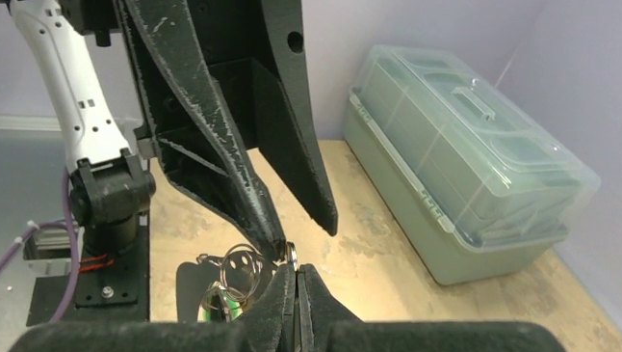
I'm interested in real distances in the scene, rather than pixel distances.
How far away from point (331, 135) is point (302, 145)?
29.71 inches

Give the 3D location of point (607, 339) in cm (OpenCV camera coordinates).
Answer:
(46.0, 25.5, 64.7)

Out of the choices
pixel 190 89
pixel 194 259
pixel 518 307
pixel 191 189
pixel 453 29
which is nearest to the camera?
pixel 190 89

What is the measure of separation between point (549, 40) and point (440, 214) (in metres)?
0.492

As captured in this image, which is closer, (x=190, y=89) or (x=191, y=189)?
(x=190, y=89)

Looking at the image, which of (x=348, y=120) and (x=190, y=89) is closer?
(x=190, y=89)

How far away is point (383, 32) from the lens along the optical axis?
795mm

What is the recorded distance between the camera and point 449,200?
23.66 inches

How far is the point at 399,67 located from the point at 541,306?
456mm

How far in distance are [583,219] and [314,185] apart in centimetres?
77.6

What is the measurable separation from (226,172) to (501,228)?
0.499m

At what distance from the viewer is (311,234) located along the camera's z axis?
26.29 inches

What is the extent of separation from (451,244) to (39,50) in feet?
1.841

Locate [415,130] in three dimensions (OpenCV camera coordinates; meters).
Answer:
(0.165, -0.072, 0.669)

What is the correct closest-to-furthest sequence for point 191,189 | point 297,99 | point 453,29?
point 297,99, point 191,189, point 453,29

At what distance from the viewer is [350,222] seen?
0.713 meters

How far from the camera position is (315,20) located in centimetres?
74.1

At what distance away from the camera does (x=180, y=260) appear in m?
0.575

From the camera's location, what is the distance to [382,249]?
68.2 centimetres

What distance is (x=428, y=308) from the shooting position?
24.07 inches

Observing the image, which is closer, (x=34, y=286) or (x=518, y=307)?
(x=34, y=286)

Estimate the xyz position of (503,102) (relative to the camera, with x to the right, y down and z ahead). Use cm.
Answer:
(32.0, -12.2, 70.3)

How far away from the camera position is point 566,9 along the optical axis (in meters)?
0.803
